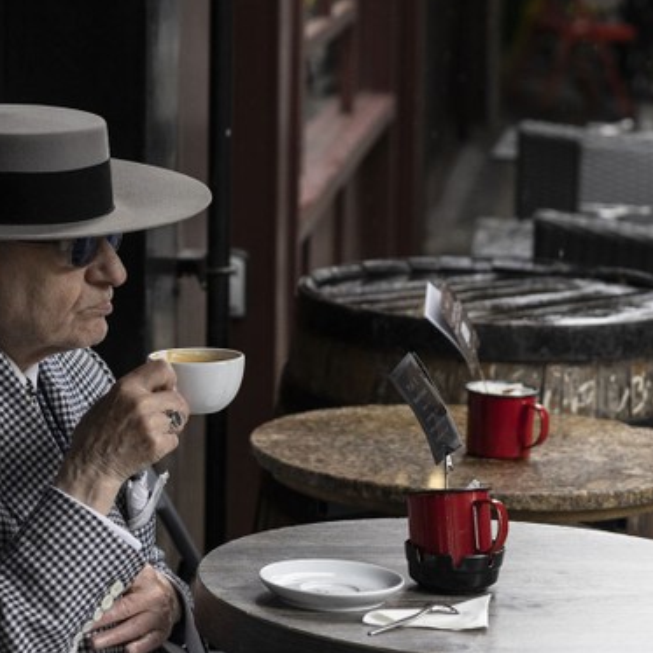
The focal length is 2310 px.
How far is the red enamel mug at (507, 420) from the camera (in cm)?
366.4
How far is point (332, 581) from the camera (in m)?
3.008
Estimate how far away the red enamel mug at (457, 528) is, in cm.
297.1
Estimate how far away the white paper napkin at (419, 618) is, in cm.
288.1
